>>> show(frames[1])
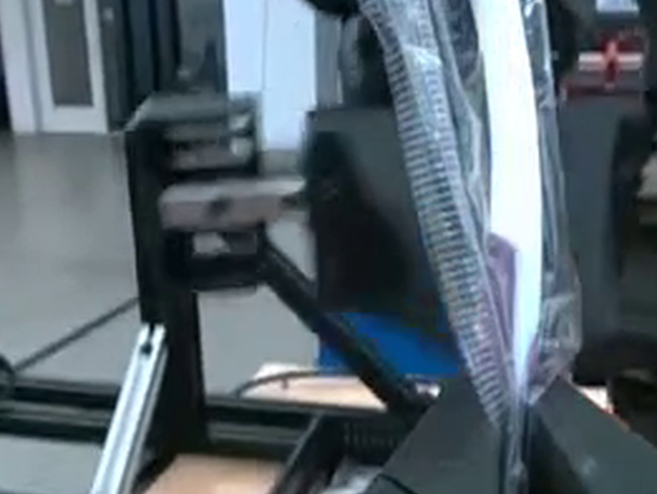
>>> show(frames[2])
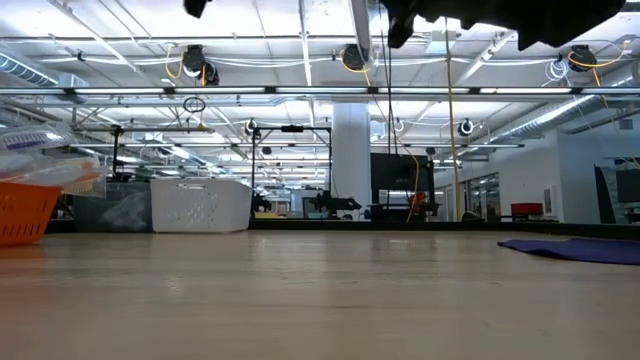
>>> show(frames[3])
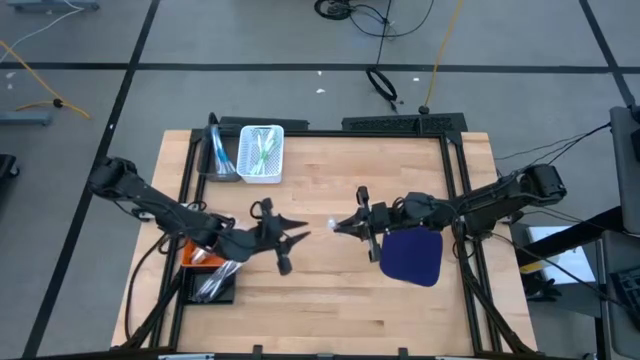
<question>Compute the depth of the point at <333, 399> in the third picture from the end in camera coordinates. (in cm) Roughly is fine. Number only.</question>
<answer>71</answer>
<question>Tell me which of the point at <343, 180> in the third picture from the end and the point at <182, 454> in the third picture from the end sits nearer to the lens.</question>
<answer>point at <343, 180> in the third picture from the end</answer>
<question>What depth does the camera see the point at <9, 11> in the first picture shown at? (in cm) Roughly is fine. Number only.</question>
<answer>516</answer>
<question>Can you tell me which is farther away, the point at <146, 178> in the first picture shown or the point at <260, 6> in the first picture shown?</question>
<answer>point at <260, 6> in the first picture shown</answer>
